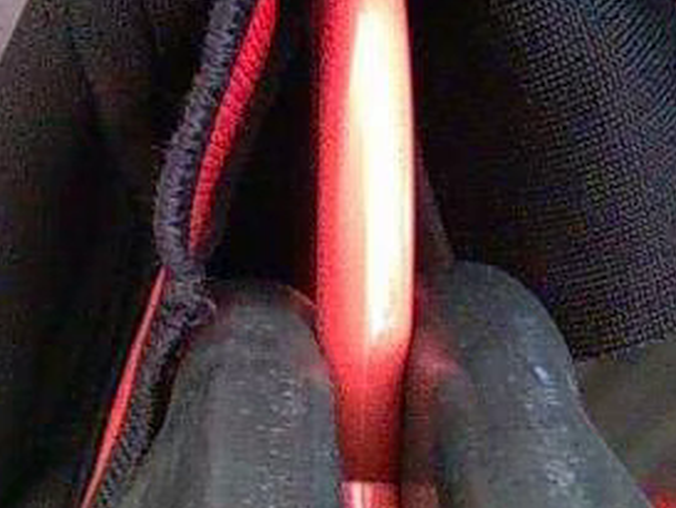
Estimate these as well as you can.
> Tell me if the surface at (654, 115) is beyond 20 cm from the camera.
no
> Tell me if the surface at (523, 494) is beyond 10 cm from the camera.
no
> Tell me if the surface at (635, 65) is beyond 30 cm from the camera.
no
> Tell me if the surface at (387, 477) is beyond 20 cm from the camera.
no
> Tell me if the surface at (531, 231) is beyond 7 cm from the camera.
yes
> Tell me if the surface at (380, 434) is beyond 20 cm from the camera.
no
